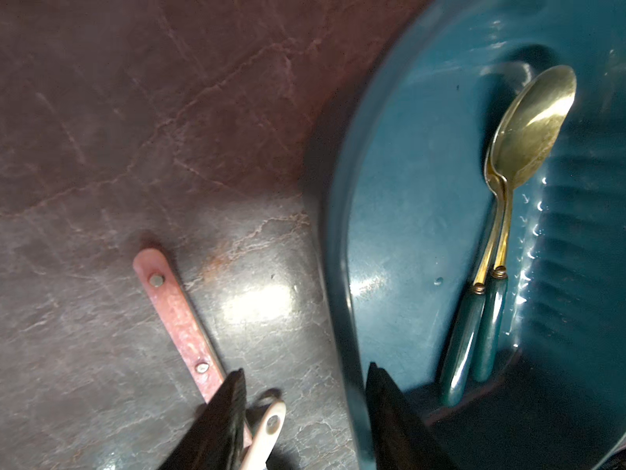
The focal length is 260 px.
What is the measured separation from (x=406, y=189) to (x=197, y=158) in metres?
0.097

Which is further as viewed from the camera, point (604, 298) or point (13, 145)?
point (604, 298)

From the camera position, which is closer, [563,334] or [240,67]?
[240,67]

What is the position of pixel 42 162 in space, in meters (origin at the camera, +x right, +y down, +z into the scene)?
(-0.092, -0.023, 0.087)

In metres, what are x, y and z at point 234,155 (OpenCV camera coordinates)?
(-0.032, -0.030, 0.105)

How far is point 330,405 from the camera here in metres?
0.173

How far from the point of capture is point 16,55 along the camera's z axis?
7.7 centimetres

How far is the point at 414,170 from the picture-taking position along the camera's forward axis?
13.1 centimetres

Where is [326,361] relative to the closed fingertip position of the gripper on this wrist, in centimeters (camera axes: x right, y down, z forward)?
(1.0, 2.1, 6.3)

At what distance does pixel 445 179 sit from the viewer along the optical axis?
0.452 ft

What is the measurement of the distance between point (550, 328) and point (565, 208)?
0.077 metres

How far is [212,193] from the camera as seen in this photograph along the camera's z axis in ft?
0.352

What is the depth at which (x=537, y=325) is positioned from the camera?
0.185 meters

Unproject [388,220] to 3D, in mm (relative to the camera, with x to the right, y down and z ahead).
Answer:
(38, -7, 136)

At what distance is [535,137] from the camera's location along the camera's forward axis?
13.1 cm

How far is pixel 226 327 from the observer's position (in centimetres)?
13.0

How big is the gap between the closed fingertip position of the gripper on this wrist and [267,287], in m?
0.047

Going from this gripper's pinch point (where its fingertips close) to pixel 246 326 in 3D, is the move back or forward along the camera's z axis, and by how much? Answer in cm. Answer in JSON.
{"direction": "forward", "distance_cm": 3.8}

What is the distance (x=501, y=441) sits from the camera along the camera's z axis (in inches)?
7.21

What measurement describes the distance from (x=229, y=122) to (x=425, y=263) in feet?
0.406

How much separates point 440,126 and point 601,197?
9.6 centimetres

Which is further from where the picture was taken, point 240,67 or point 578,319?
point 578,319

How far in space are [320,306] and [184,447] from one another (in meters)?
0.088

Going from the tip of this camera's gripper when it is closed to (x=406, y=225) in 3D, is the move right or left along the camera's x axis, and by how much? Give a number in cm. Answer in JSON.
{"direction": "right", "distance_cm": 5.1}

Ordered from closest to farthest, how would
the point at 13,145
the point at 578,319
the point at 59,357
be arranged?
the point at 13,145, the point at 59,357, the point at 578,319

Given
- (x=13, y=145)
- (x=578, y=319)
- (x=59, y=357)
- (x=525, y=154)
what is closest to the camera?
(x=13, y=145)

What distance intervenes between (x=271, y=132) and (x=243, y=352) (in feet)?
0.340
